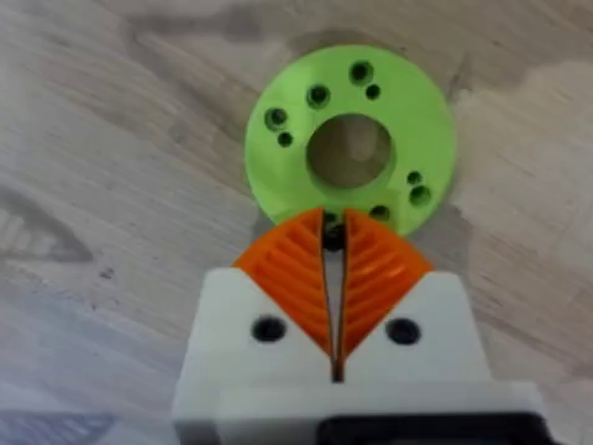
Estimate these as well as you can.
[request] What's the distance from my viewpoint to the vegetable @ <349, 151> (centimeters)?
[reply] ~20.9 cm
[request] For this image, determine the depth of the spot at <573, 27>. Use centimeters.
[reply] ~18.8 cm
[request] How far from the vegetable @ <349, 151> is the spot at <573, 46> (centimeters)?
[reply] ~10.9 cm
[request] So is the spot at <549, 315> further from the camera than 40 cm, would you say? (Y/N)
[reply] N
